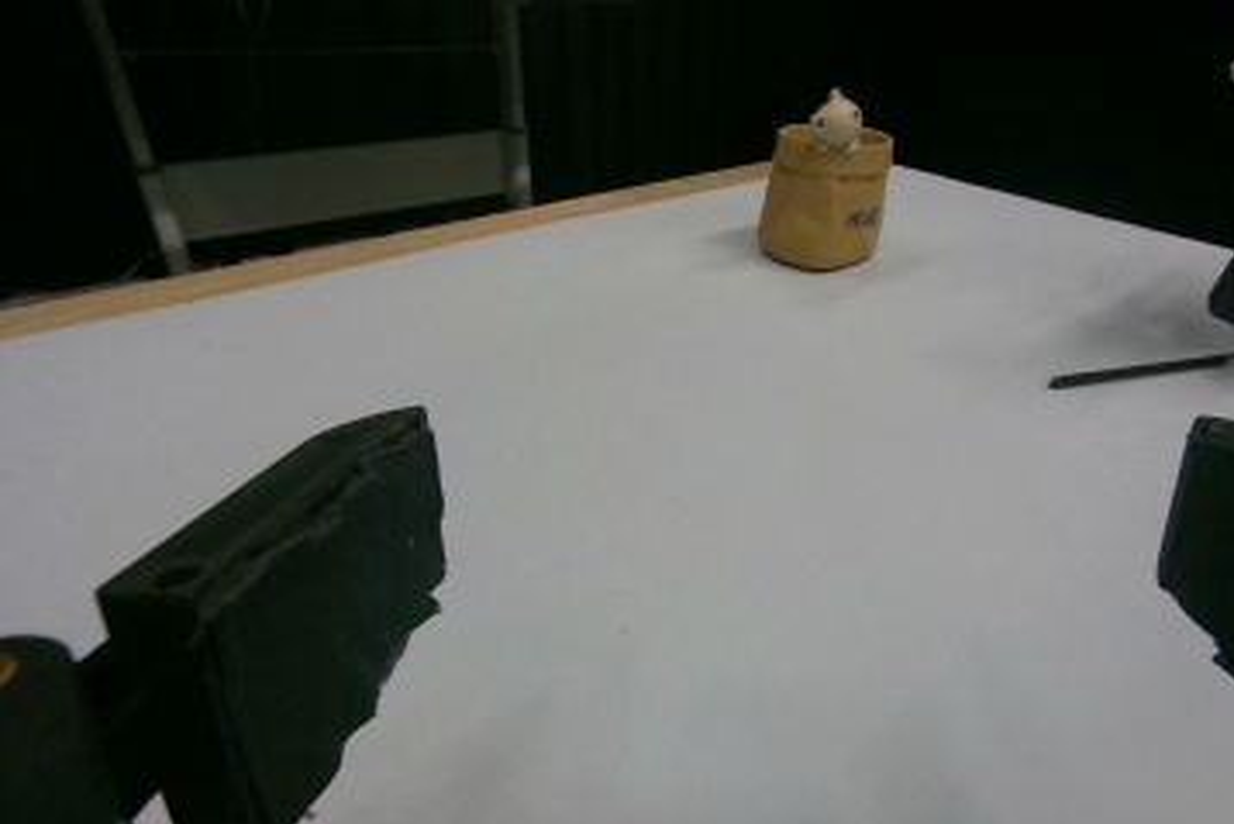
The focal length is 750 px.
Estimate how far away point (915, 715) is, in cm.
20.0
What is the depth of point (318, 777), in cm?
6.7
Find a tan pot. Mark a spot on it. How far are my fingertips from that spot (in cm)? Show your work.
Where the fingertips would meet: at (794, 463), depth: about 11.4 cm
Tan pot: at (818, 229), depth: about 46.5 cm
Forward = object depth - fingertip depth = 46.5 - 11.4 = 35.1 cm
Right of the fingertips: about 4.5 cm
Down from the fingertips: about -12.2 cm
Distance = sqrt(forward^2 + right^2 + down^2) = sqrt(35.1^2 + 4.5^2 + (-12.2)^2) = 37.4 cm
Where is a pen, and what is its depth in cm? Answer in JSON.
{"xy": [1152, 370], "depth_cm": 38.6}
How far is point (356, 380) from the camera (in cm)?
32.8
